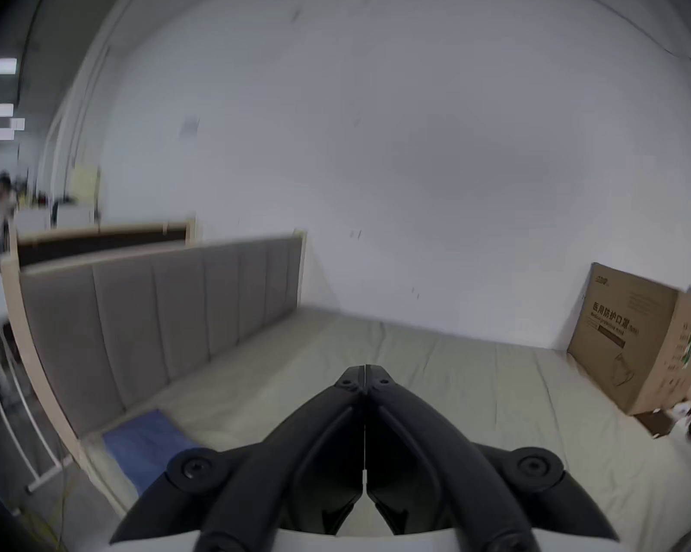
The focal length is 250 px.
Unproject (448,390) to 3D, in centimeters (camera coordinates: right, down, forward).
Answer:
(33.7, 38.8, 71.3)

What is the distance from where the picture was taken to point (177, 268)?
0.541 meters

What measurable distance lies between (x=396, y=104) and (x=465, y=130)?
370 mm

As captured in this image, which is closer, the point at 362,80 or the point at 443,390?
the point at 443,390

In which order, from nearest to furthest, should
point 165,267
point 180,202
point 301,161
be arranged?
1. point 165,267
2. point 301,161
3. point 180,202

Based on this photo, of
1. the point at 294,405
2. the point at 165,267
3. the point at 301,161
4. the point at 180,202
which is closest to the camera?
the point at 165,267

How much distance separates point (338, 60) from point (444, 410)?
173.8 cm

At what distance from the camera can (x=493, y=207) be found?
0.963 m

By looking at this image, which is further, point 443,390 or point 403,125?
point 403,125

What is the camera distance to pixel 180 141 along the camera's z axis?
1417mm

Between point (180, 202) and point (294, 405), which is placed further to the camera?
point (180, 202)

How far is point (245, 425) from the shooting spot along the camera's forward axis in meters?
0.517

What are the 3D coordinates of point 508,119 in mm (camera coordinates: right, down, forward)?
(796, -778, 866)

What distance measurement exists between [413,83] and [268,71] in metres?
0.946

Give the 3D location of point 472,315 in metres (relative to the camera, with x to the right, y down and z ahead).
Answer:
(0.597, 0.195, 1.053)

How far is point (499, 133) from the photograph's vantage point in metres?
0.895

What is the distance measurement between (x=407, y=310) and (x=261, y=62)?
183.9 cm

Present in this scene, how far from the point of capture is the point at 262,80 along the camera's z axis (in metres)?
1.202

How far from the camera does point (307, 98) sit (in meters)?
1.142

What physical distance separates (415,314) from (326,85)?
1.331m

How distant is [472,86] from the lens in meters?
0.888

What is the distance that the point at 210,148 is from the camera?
1352 millimetres

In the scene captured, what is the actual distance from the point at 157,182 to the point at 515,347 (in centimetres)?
265.4
